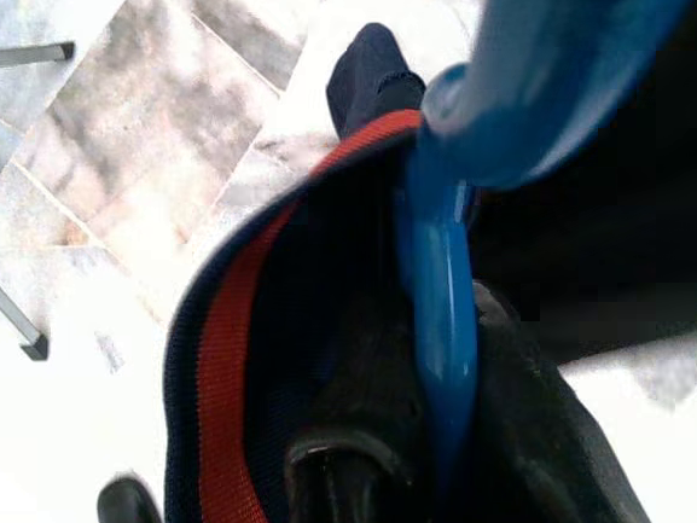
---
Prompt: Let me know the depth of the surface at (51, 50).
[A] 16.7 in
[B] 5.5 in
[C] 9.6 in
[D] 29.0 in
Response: [D]

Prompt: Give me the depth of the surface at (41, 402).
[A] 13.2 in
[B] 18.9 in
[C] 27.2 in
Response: [C]

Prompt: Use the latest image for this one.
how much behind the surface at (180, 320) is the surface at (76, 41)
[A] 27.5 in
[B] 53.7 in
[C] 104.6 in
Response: [A]

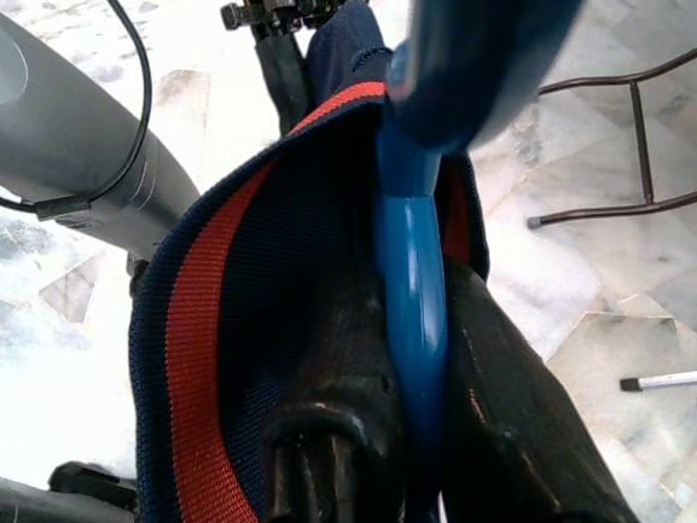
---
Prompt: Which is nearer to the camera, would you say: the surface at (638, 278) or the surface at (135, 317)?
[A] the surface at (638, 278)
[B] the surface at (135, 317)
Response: [B]

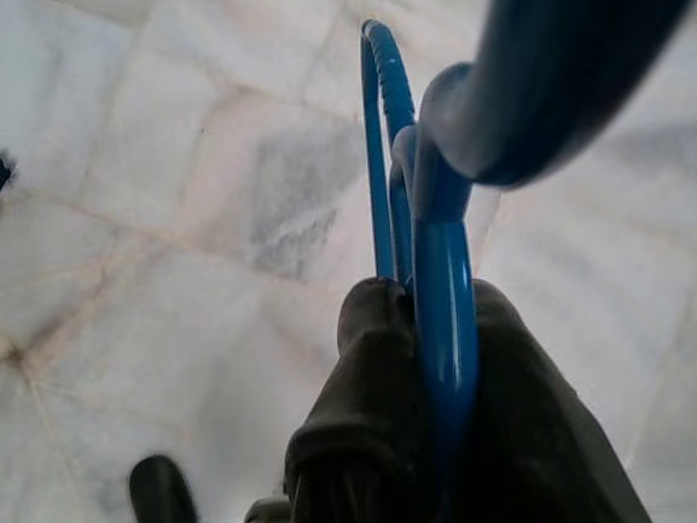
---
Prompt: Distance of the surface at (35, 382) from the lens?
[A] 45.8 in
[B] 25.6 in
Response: [B]

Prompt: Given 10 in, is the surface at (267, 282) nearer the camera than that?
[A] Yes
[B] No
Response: [B]

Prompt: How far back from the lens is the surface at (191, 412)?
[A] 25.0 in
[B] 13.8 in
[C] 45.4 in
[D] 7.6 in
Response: [A]

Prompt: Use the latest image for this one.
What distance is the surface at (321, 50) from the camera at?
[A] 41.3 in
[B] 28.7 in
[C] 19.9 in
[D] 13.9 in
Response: [B]

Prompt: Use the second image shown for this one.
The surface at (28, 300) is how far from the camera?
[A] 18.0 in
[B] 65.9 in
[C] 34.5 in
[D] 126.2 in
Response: [C]

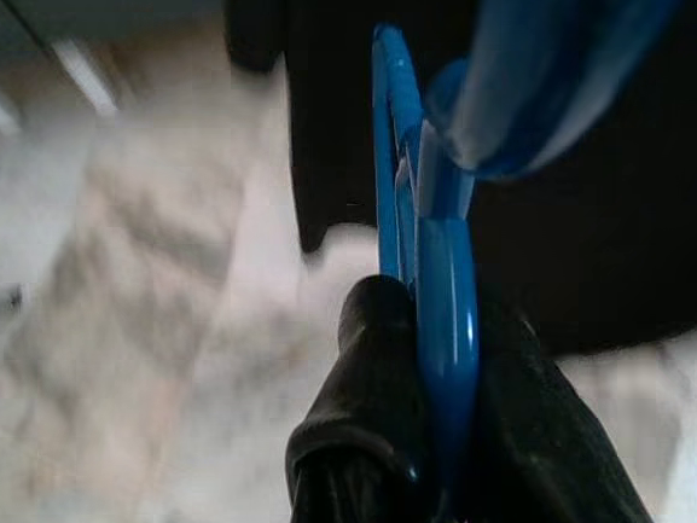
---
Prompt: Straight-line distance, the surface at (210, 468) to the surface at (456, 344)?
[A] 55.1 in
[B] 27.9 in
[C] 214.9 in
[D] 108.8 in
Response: [B]

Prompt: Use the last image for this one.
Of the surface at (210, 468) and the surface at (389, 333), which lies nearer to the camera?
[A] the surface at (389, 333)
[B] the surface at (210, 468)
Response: [A]

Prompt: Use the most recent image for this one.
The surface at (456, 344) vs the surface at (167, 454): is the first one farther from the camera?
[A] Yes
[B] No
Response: [B]

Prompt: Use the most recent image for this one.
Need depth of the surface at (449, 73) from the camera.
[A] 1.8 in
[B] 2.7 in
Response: [B]

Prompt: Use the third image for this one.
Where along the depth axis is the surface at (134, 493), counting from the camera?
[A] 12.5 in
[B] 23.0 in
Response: [B]

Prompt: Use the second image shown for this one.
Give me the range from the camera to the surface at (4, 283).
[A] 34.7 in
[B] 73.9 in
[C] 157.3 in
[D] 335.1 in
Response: [A]

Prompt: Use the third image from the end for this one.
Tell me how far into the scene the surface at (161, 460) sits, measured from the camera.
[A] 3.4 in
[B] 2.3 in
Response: [A]

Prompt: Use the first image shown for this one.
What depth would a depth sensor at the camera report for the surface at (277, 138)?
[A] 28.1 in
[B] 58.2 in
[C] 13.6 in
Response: [A]

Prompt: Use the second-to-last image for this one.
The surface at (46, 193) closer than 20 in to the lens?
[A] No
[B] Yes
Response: [A]

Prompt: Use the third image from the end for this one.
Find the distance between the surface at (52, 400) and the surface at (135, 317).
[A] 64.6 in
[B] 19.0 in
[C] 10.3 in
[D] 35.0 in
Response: [D]

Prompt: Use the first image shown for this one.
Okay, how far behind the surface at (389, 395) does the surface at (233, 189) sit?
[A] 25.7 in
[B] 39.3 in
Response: [A]

